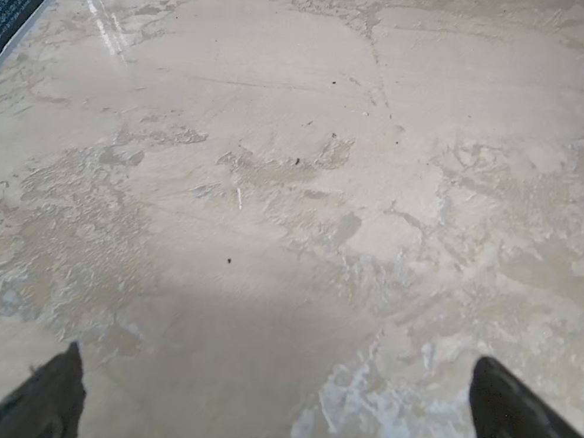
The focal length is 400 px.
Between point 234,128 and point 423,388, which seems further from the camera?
point 234,128

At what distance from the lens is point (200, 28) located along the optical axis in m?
0.272

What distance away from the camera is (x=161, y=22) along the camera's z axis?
27.6 cm

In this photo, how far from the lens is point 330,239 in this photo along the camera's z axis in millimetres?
192

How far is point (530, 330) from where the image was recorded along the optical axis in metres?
0.173

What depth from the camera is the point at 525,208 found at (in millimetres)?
198

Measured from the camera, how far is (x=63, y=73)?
0.250 metres

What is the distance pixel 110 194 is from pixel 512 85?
0.241 metres

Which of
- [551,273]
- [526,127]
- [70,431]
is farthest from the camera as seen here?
[526,127]

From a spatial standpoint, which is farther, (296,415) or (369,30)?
(369,30)

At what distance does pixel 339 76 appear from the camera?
24.4 cm

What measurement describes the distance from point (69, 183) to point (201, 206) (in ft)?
0.247

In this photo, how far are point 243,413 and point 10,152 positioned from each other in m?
0.185

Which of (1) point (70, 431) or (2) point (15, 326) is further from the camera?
(2) point (15, 326)

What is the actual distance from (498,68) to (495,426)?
0.712 feet

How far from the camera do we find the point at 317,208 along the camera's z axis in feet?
0.656

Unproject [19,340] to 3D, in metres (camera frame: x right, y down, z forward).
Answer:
(-0.115, 0.047, 0.172)

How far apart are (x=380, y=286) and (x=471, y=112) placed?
4.59 inches

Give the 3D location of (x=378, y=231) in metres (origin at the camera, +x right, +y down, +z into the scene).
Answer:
(0.040, 0.004, 0.194)

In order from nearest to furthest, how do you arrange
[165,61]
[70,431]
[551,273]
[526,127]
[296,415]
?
[70,431], [296,415], [551,273], [526,127], [165,61]

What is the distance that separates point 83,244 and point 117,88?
10.4 cm

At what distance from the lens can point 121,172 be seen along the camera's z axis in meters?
0.212

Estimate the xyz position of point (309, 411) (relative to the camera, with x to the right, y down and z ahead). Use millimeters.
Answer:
(6, 65, 160)
